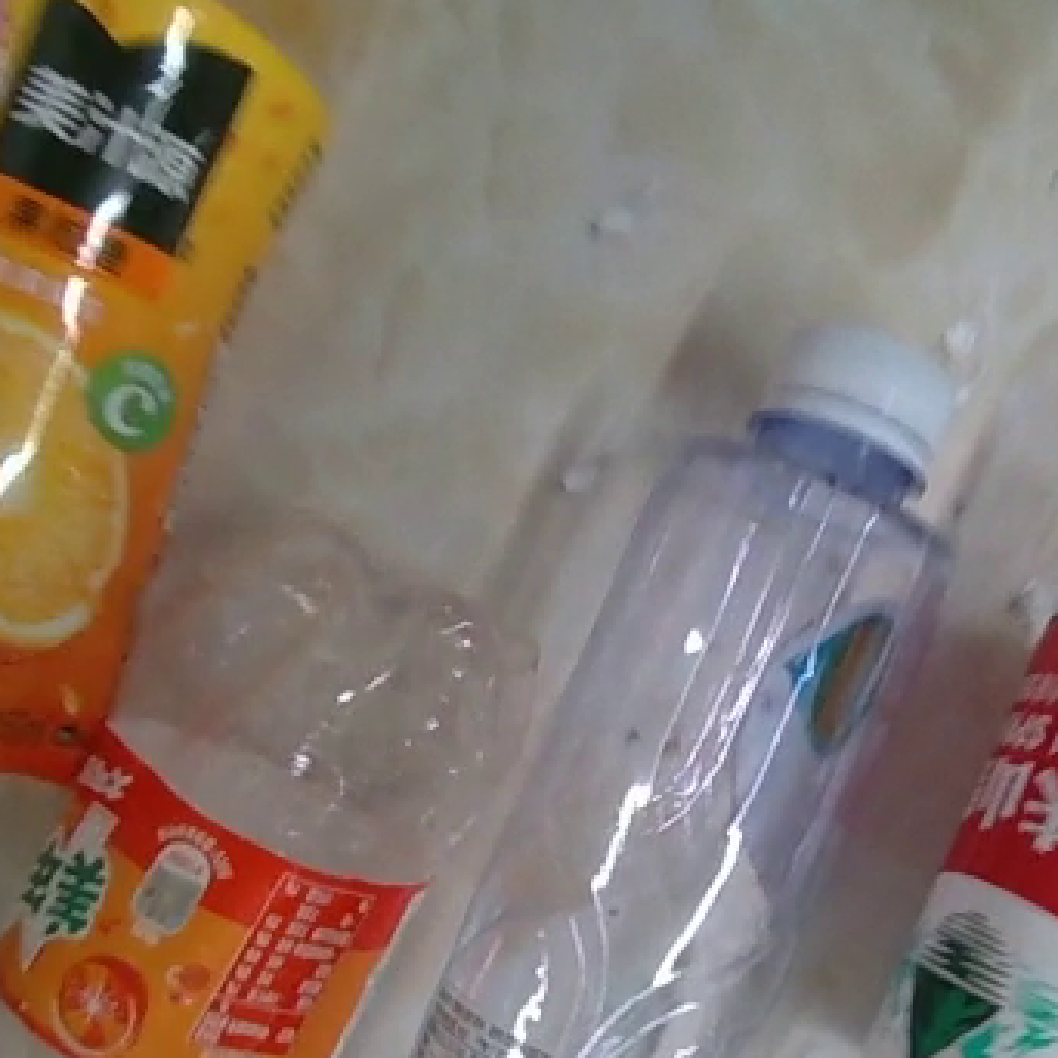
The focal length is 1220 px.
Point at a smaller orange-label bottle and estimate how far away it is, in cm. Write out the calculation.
Location: (211, 923)
Opposite edges: (74, 790), (387, 940)
Size in the image = sqrt((387 - 74)^2 + (940 - 790)^2) = 347 px
True size ≈ 5.4 cm
Distance from the camera = focal length * true size / size in the image = 1220 * 5.4 / 347 = 19.0 cm
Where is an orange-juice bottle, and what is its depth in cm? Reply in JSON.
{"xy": [13, 412], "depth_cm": 17.5}
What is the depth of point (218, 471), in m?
0.232
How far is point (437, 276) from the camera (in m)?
0.236
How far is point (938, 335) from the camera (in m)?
0.246
